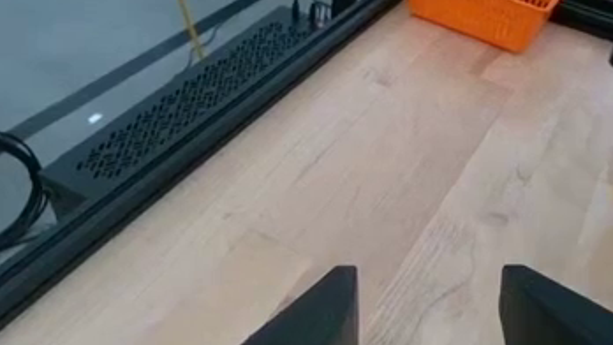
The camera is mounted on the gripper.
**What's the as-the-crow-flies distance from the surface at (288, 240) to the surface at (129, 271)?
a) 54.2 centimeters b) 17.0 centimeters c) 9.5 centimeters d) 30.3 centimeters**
c

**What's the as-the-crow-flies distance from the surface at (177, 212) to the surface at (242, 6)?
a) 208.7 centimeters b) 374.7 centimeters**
a

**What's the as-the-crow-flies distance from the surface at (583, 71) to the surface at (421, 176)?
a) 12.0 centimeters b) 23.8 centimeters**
b

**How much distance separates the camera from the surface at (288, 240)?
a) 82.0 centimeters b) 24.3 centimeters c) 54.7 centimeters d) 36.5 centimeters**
d

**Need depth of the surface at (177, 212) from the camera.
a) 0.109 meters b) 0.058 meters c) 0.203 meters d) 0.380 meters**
d

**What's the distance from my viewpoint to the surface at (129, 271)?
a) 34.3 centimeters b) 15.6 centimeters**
a

